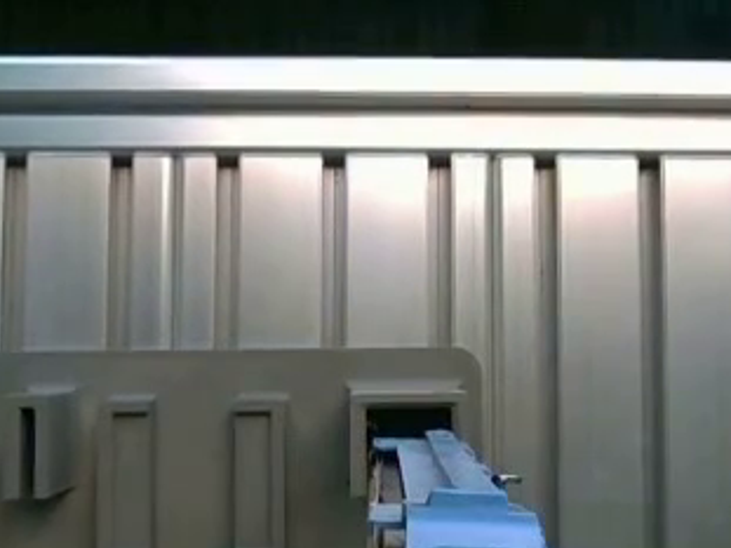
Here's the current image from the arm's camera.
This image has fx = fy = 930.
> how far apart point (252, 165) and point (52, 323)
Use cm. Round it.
9 cm
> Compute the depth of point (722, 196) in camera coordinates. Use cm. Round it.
35 cm
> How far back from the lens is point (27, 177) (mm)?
352 mm
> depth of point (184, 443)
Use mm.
333 mm
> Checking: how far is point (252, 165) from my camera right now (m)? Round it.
0.35 m
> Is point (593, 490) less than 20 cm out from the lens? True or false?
false
